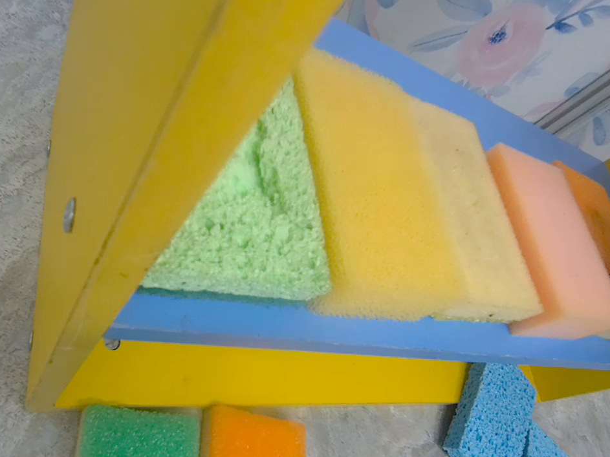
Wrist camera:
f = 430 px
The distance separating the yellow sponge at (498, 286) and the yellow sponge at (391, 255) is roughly 3.0 inches.
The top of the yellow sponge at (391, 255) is 6.7 inches above the floor.
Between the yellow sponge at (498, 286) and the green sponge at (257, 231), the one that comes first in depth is the green sponge.
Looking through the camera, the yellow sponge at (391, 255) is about 6.7 inches away.
